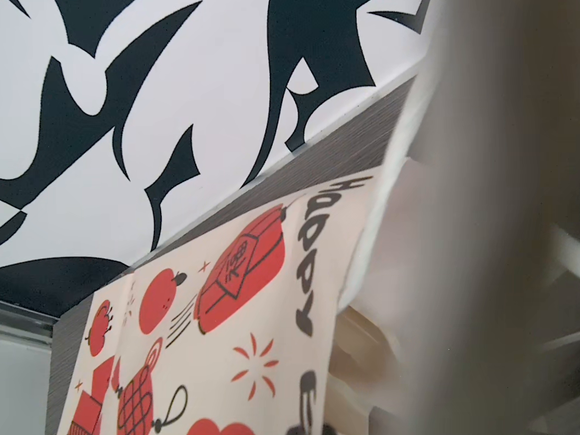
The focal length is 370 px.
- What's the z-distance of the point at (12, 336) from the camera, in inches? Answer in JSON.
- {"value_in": 19}
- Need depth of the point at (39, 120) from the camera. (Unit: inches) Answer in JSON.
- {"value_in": 14}
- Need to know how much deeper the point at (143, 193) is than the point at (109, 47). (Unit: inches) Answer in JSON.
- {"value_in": 4}
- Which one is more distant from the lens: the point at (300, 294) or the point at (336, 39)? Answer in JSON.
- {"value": "point at (336, 39)"}
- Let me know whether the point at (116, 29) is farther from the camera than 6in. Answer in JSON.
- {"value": true}
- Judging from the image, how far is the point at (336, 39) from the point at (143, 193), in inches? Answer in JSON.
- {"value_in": 10}
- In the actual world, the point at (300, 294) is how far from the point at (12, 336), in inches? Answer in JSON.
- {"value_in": 21}
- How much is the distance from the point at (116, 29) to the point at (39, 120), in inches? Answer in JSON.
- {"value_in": 4}
